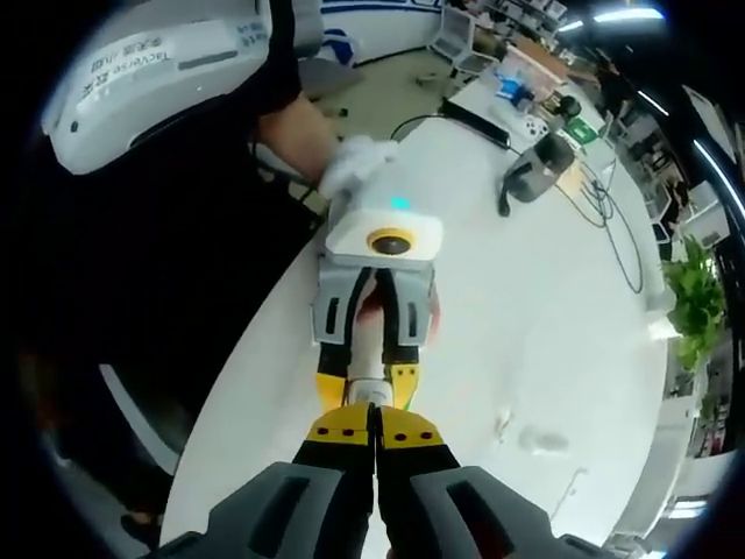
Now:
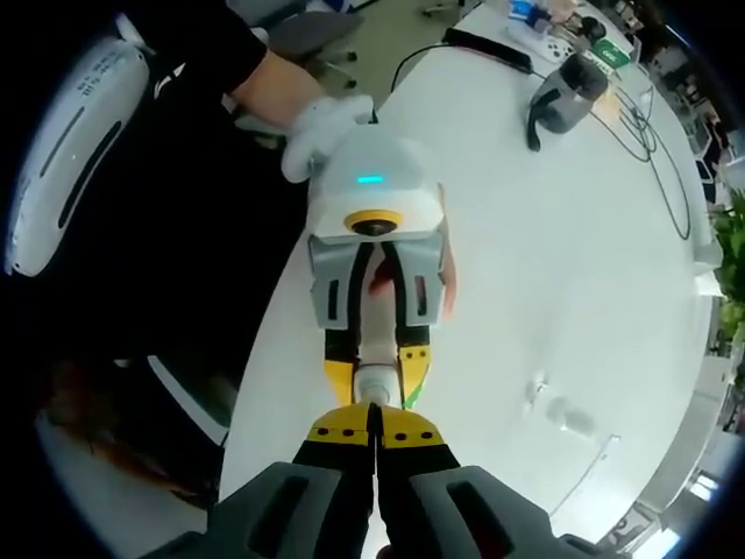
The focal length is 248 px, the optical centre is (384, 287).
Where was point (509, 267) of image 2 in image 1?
[479, 311]
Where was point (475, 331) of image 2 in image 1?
[449, 366]
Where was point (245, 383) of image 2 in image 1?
[210, 399]
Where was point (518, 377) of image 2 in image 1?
[488, 412]
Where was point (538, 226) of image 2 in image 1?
[504, 279]
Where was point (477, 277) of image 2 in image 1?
[452, 318]
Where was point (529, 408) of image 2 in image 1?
[498, 442]
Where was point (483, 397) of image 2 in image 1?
[456, 431]
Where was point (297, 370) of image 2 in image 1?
[272, 392]
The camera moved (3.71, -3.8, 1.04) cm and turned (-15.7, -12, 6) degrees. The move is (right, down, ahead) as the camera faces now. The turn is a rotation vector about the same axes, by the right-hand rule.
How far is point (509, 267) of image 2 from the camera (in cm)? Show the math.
In image 1: (479, 311)
Lens distortion: too large to triangulate
Depth by eye ≈ 24.1 cm
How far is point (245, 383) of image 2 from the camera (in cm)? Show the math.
In image 1: (210, 399)
Lens distortion: too large to triangulate
Depth by eye ≈ 23.2 cm
